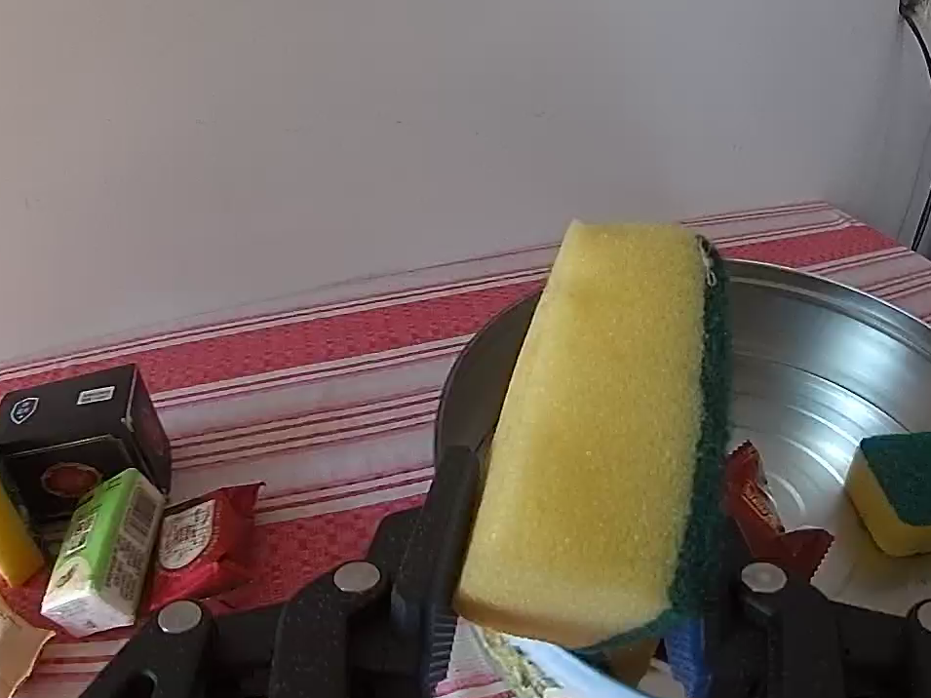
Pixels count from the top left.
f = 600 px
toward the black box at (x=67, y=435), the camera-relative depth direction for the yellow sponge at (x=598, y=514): farther
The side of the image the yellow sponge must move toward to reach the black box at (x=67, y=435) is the left.
